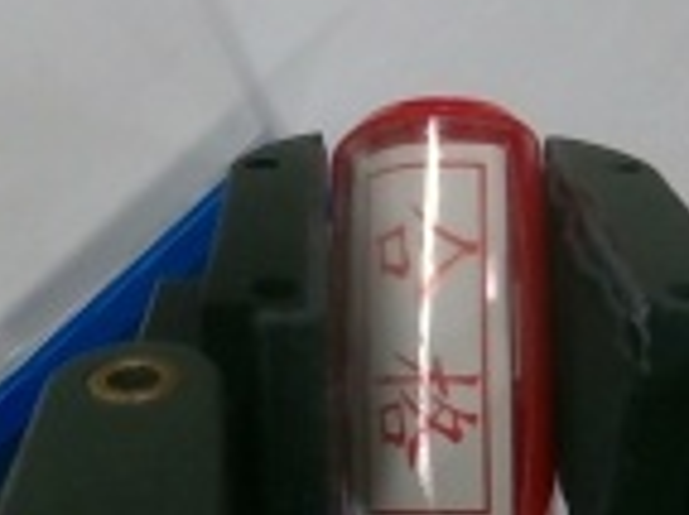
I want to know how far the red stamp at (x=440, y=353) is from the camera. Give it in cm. 10.1 cm, roughly.
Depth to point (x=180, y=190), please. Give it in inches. Somewhere near 8.9 in.
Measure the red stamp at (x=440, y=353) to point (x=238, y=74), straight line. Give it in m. ~0.152 m
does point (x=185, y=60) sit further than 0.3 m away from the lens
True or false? false
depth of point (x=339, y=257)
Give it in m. Around 0.107 m.
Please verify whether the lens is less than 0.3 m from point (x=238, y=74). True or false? true
